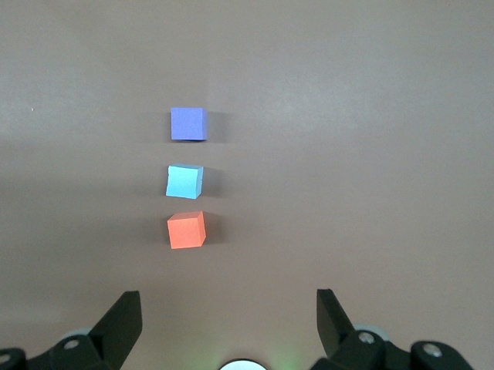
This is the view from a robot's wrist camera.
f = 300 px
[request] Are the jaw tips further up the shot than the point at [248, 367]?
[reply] yep
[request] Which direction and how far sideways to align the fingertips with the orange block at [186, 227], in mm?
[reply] left: 109mm
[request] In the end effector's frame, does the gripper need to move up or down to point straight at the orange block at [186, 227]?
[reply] down
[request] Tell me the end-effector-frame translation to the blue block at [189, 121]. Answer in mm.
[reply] left: 96mm; up: 134mm; forward: 413mm
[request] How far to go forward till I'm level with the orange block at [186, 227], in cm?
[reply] ~42.5cm
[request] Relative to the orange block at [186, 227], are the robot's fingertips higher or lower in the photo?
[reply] lower
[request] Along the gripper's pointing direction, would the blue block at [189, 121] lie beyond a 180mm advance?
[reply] yep
